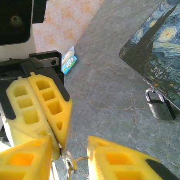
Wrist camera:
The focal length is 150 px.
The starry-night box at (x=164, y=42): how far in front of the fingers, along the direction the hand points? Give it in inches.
5.0 inches
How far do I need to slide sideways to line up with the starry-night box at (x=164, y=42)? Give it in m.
0.121 meters to the right
